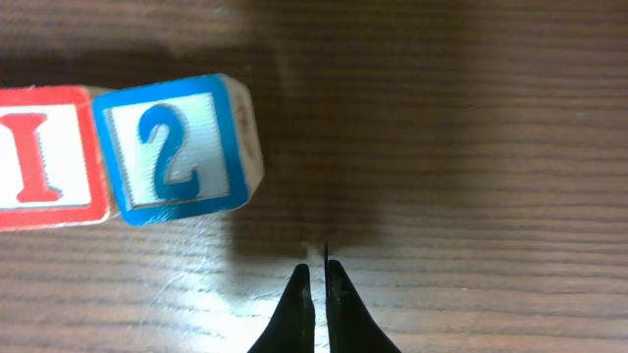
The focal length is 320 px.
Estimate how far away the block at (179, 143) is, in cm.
7.1
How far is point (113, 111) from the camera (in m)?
0.068
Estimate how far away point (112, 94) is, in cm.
6.7
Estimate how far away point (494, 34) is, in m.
0.097
